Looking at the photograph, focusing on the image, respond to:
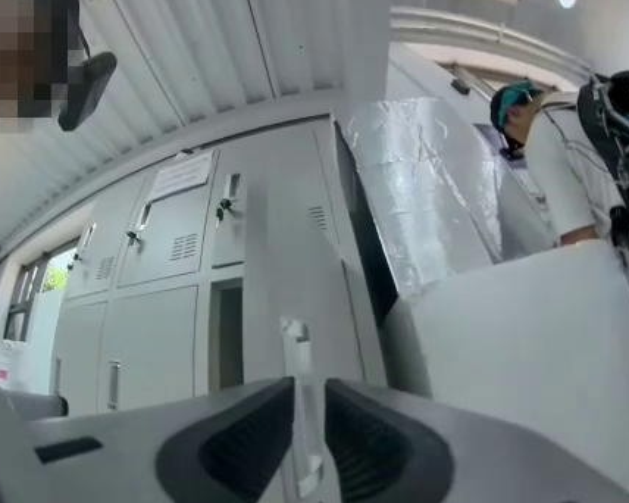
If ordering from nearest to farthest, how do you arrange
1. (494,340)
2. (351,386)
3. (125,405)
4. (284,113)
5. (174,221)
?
(351,386)
(494,340)
(125,405)
(174,221)
(284,113)

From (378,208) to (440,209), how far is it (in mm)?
140

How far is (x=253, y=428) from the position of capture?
2.71 inches

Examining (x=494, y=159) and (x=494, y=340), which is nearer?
(x=494, y=340)

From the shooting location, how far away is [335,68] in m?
1.34

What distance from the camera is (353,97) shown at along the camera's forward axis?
1.31 metres

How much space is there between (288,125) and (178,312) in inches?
59.64

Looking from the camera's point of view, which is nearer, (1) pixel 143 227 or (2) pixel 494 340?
(2) pixel 494 340

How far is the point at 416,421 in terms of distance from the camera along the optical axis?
0.06m

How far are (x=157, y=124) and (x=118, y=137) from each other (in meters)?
0.40

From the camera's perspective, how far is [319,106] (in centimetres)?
140.9

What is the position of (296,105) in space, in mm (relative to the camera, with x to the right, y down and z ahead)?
(-122, -1024, 1406)

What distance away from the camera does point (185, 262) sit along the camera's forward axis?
0.45 metres

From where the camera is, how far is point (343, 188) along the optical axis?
0.50 m

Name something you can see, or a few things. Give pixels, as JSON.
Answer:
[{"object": "small metal handle", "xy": [294, 331]}, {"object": "open locker door", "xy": [275, 244]}]

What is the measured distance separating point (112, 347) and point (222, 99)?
1704 mm

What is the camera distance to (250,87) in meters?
1.38

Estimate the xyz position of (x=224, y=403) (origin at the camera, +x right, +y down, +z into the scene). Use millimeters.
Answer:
(-35, 59, 72)
